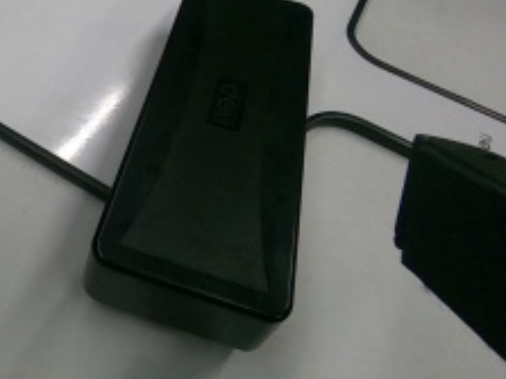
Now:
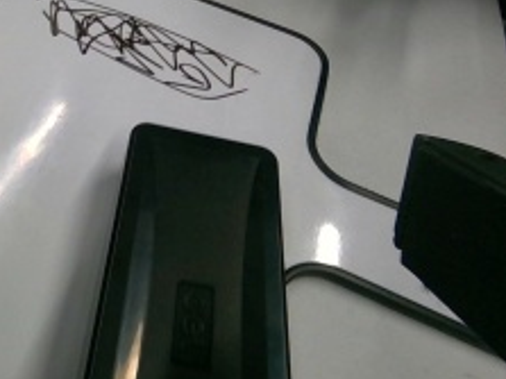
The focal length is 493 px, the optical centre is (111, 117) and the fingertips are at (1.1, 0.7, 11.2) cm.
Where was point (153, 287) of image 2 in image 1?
[196, 77]
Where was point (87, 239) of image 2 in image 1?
[141, 77]
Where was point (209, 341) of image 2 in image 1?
[239, 115]
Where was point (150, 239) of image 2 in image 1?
[195, 50]
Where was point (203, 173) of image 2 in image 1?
[246, 15]
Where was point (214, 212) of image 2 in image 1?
[252, 40]
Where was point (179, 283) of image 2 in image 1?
[218, 77]
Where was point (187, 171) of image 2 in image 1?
[232, 12]
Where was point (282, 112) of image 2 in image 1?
[326, 6]
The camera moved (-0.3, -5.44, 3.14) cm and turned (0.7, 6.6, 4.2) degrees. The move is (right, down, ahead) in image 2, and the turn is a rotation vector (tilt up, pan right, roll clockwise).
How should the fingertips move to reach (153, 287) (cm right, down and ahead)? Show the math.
In image 1: (196, 77)
Lens distortion: small
Without the rotation = (196, 77) rotated by (-0.7, -6.6, -4.2) degrees = (136, 80)
Shift in y = 80 - 287 = -207 px
Pixels from centre = 80 - 117 = -37 px
Depth = (focal length * move down - pixels from centre * move ahead) / shift = (493 * (-5.44) - (-37) * 3.14) / (-207) = (-2681.92 - (-116.18)) / (-207) = -2565.74 / (-207) = 12.4 cm
Right of the camera = (x - centre x) * depth / focal length = (153 - 111) * 12.4 / 493 = 1.1 cm
Down from the camera = (y - centre y) * depth / focal length = (287 - 117) * 12.4 / 493 = 4.3 cm
Offset = (right, down, depth) - fingertips = (1.1, 4.3, 12.4) - (1.1, 0.7, 11.2) = (0.0, 3.6, 1.2) cm
If I closed now, would that point be between the fingertips? no
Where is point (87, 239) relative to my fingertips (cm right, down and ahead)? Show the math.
In image 1: (141, 77)
Lens distortion: small
Without the rotation = (141, 77) rotated by (-0.7, -6.6, -4.2) degrees = (81, 83)
Shift in y = 83 - 239 = -156 px
Pixels from centre = 83 - 117 = -34 px
Depth = (focal length * move down - pixels from centre * move ahead) / shift = (493 * (-5.44) - (-34) * 3.14) / (-156) = (-2681.92 - (-106.76)) / (-156) = -2575.16 / (-156) = 16.5 cm
Right of the camera = (x - centre x) * depth / focal length = (87 - 111) * 16.5 / 493 = -0.8 cm
Down from the camera = (y - centre y) * depth / focal length = (239 - 117) * 16.5 / 493 = 4.1 cm
Offset = (right, down, depth) - fingertips = (-0.8, 4.1, 16.5) - (1.1, 0.7, 11.2) = (-1.9, 3.4, 5.3) cm
If I closed now, would that point be between the fingertips? no
